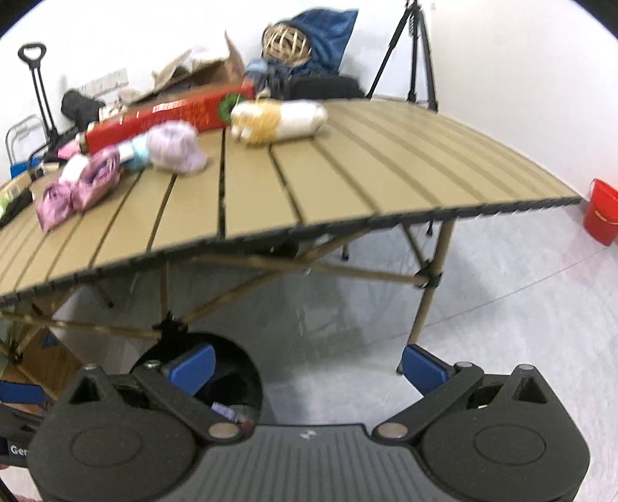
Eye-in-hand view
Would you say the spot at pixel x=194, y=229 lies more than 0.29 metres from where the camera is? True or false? False.
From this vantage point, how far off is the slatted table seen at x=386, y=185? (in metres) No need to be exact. 0.25 metres.
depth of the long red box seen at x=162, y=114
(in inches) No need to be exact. 15 inches.
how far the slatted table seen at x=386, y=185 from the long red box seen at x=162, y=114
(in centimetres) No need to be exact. 41 centimetres.
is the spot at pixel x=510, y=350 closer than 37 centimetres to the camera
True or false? False.
